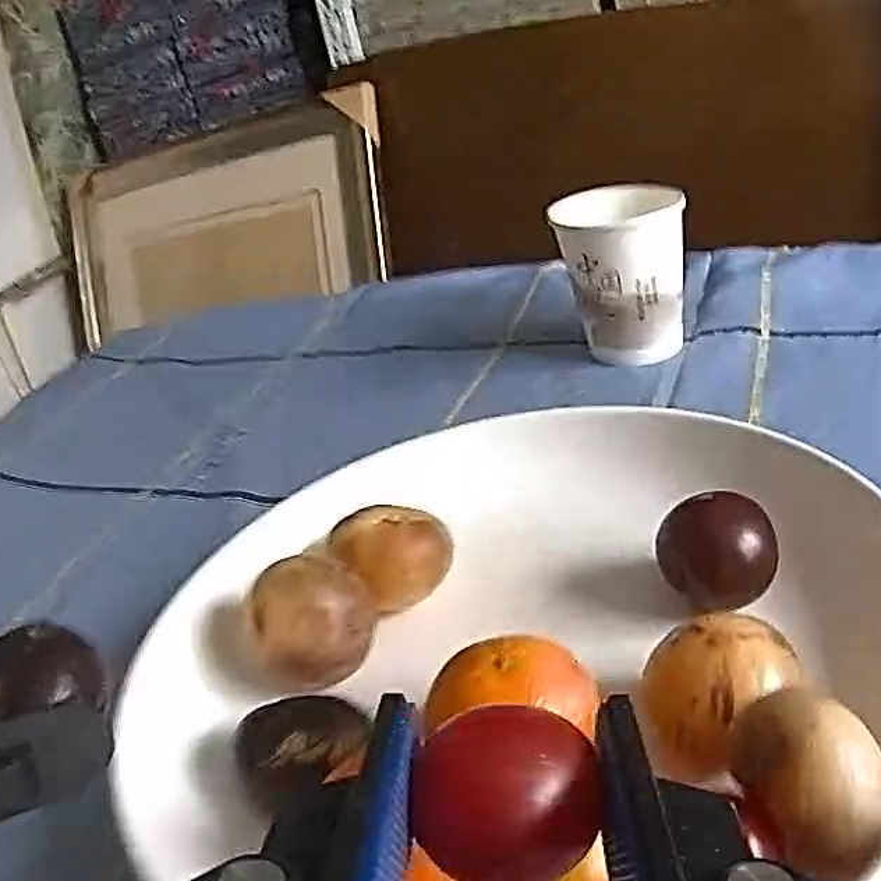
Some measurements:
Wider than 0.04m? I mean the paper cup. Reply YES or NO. YES
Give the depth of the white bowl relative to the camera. 0.341m
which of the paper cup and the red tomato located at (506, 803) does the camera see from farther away The paper cup
